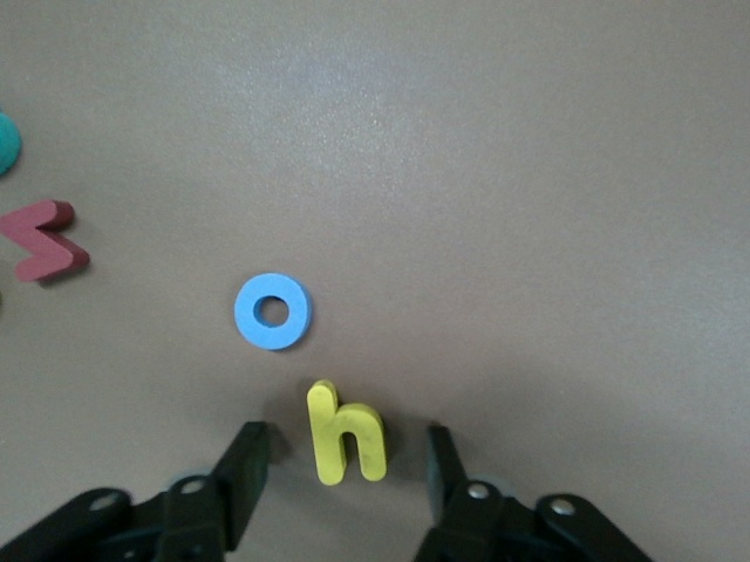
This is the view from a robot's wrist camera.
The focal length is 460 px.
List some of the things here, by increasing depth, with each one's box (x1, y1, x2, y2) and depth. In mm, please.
- yellow letter h: [307, 381, 387, 486]; 148 mm
- blue letter o: [234, 273, 312, 350]; 148 mm
- red foam letter: [0, 200, 89, 281]; 152 mm

